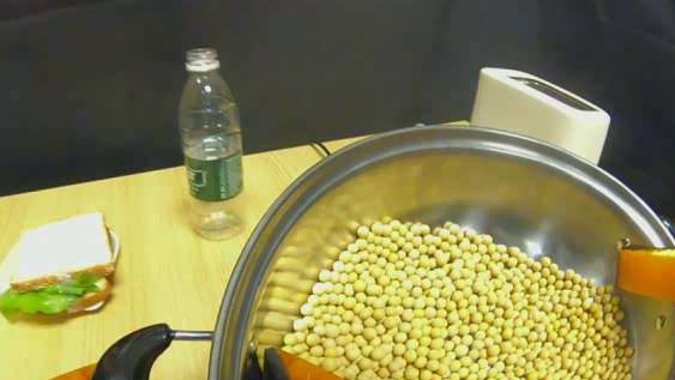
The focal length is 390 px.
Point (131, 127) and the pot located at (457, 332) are 53.7 centimeters apart.
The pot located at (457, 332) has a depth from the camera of 19.1 centimeters.
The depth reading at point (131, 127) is 51.1 centimeters.
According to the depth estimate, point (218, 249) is 36.2 centimeters from the camera.
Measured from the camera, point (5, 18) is 31.5 centimeters away.
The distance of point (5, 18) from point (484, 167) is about 58.4 centimeters.
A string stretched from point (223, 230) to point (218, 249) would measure 2.3 centimeters.
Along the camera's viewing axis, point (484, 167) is 23.2 centimeters out.
